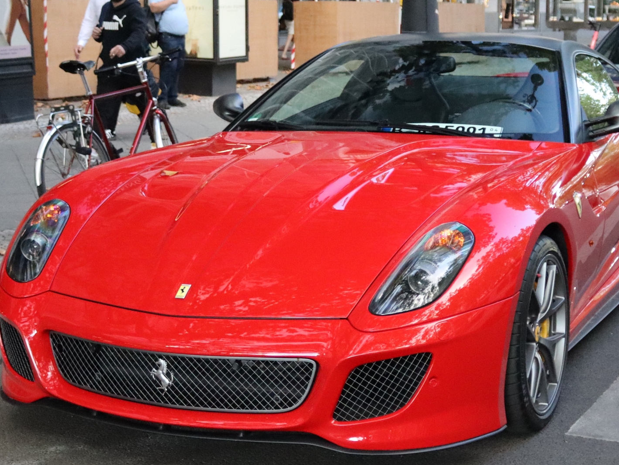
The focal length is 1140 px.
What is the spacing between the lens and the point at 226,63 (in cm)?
1716

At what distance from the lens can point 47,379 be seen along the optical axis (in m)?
3.84

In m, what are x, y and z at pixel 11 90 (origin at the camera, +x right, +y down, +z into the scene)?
(-3.45, -1.64, 13.39)

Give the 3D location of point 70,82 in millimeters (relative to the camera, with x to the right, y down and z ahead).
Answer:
(-3328, -2085, 16113)

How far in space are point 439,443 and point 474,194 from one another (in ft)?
3.03

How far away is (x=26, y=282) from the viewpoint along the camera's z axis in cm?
404

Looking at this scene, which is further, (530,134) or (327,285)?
(530,134)

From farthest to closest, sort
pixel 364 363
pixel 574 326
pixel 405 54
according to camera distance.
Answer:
pixel 405 54 > pixel 574 326 > pixel 364 363

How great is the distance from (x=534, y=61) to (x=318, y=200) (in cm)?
165

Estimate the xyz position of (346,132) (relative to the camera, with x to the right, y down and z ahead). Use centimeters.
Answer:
(16, -44, 504)

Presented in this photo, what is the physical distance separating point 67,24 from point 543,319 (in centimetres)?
1293

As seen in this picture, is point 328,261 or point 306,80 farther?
point 306,80

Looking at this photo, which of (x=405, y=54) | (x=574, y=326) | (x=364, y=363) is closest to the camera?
(x=364, y=363)

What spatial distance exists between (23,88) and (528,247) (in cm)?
1066

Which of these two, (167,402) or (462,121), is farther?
(462,121)

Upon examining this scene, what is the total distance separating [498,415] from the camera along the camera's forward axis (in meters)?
3.82

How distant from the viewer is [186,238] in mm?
3953

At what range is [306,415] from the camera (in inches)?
137

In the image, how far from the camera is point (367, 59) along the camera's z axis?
17.9 feet

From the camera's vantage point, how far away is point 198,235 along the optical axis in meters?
3.95

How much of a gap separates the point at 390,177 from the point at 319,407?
111 centimetres

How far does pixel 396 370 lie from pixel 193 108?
12.6 metres

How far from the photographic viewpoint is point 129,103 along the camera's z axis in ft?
30.1
